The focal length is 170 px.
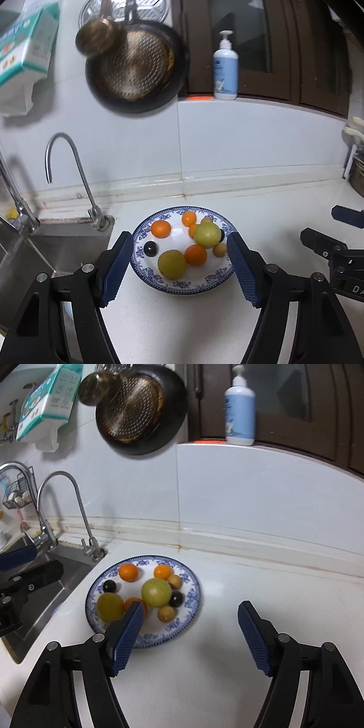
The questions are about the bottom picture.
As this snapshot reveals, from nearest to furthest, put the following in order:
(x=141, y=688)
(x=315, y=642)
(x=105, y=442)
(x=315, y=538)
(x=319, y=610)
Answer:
(x=141, y=688) → (x=315, y=642) → (x=319, y=610) → (x=315, y=538) → (x=105, y=442)

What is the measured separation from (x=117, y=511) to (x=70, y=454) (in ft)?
0.83

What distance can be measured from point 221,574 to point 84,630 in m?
0.29

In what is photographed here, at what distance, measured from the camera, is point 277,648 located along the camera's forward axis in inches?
2.47

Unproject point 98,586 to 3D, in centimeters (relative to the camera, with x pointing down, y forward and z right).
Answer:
(8.0, 31.5, -16.9)

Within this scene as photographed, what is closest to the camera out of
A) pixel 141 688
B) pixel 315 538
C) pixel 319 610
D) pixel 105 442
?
pixel 141 688

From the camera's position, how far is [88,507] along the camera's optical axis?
0.48m

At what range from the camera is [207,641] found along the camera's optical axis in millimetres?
227

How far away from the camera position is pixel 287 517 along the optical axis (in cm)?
31.5

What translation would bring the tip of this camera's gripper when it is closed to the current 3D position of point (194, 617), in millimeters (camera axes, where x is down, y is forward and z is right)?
(72, 139, 12)

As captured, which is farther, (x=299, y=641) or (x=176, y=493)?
(x=176, y=493)

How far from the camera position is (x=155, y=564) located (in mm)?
370

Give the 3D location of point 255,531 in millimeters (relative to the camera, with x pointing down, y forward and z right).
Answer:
(-35, 359, 163)

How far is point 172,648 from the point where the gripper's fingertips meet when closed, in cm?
14.2

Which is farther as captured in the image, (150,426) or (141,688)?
(150,426)

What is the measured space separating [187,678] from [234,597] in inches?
6.58

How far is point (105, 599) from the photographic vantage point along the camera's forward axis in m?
0.25

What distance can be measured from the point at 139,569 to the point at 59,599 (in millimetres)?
207

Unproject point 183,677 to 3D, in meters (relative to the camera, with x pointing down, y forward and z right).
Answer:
(0.173, 0.182, 0.000)

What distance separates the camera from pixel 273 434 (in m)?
0.28

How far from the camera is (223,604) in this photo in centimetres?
28.3

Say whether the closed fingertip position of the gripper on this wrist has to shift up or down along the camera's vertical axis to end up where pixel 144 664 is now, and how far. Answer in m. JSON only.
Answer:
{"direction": "down", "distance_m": 0.121}

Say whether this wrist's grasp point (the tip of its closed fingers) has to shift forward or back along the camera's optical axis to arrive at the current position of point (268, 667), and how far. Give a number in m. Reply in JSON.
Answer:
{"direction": "back", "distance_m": 0.071}

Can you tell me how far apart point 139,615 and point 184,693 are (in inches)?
6.17

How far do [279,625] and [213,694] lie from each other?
0.16m

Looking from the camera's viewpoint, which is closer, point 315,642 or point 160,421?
point 315,642

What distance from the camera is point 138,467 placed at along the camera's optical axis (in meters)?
0.36
